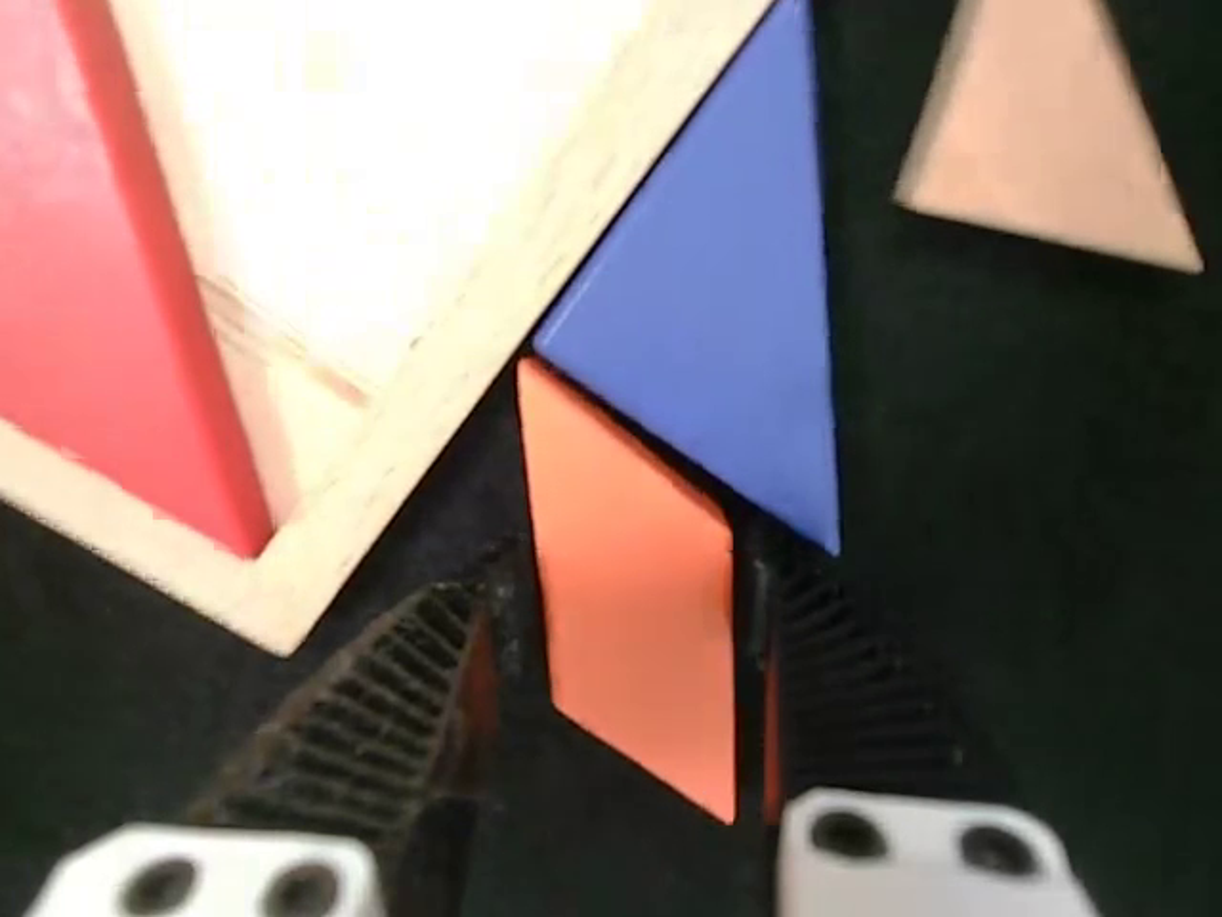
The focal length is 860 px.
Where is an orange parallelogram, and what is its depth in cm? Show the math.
Location: (631, 631)
Edges: (542, 600), (732, 579)
Size in the image = √((732 − 542)² + (600 − 579)²) = 191 px
Actual size ≈ 2.6 cm
Depth = focal length × actual size / size in the image = 860 × 2.6 / 191 = 11.7 cm
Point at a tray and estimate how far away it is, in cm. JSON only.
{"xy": [411, 459], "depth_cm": 10.8}
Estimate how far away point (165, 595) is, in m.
0.122
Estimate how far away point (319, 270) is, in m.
0.104
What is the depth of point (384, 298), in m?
0.105
